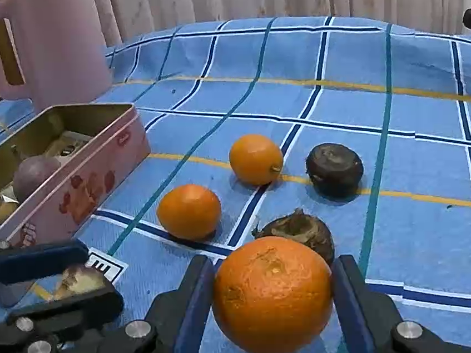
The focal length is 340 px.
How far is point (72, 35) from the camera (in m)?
0.40
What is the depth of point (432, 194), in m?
0.21
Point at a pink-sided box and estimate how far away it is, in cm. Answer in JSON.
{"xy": [58, 208], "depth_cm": 21.1}
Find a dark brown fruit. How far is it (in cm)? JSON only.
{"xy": [332, 165], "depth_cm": 22.1}
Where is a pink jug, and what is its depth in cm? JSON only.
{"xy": [54, 22], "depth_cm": 37.7}
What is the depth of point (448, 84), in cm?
31.1
